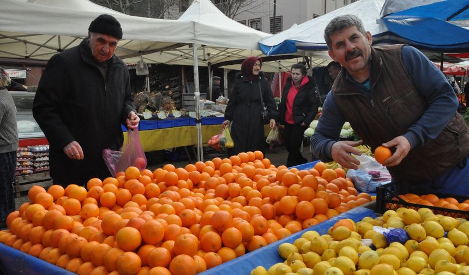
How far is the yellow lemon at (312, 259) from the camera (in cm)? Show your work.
Edges: (307, 266), (320, 256)
Actual span ≈ 7.4 cm
Span in pixels = √((320 - 307)² + (266 - 256)²) = 16 px
Focal length ≈ 380 px
Depth = focal length × actual span / span in pixels = 380 × 7.4 / 16 = 175.8 cm
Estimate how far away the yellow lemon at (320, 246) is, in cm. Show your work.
Edges: (311, 250), (324, 238)
Actual span ≈ 8.2 cm
Span in pixels = √((324 - 311)² + (250 - 238)²) = 18 px
Depth = focal length × actual span / span in pixels = 380 × 8.2 / 18 = 173.1 cm
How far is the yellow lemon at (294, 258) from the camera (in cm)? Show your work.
Edges: (286, 260), (302, 256)
Actual span ≈ 7.4 cm
Span in pixels = √((302 - 286)² + (260 - 256)²) = 16 px
Depth = focal length × actual span / span in pixels = 380 × 7.4 / 16 = 175.8 cm
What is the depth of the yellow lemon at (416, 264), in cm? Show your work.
Edges: (409, 258), (424, 268)
Actual span ≈ 7.6 cm
Span in pixels = √((424 - 409)² + (268 - 258)²) = 18 px
Depth = focal length × actual span / span in pixels = 380 × 7.6 / 18 = 160.4 cm
